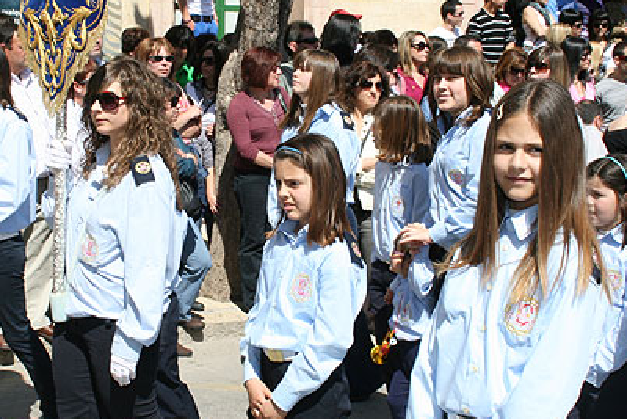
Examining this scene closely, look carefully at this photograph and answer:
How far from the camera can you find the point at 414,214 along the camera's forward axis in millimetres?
5835

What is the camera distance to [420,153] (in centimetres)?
580

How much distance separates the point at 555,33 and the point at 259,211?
5307 mm

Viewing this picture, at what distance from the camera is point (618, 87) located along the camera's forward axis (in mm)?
9686

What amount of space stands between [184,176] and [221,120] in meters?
1.66

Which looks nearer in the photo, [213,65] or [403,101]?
[403,101]

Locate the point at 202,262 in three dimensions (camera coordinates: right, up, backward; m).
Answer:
(-0.57, -0.28, -5.58)

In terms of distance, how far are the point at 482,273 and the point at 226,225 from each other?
5.54 m

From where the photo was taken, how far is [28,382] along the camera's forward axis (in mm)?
6723

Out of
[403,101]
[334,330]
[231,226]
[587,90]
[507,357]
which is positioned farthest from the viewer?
[587,90]

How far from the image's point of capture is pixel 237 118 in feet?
25.4

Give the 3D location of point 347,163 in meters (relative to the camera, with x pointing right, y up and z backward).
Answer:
(0.20, 0.28, -6.65)

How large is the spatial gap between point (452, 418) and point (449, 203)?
7.98 ft

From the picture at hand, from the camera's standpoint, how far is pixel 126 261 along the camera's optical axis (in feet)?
13.8

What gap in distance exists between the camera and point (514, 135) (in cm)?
298

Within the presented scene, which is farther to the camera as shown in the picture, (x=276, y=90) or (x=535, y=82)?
(x=276, y=90)

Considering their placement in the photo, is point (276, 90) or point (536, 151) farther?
point (276, 90)

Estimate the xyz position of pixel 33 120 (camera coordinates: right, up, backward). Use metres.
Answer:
(-1.80, 0.57, -6.87)

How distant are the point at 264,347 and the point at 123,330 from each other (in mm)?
590

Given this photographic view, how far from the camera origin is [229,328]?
7.82 meters

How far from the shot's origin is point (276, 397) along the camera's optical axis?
382cm

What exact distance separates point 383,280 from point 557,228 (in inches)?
127

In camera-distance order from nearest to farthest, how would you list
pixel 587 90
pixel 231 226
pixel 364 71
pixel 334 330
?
pixel 334 330 → pixel 364 71 → pixel 231 226 → pixel 587 90
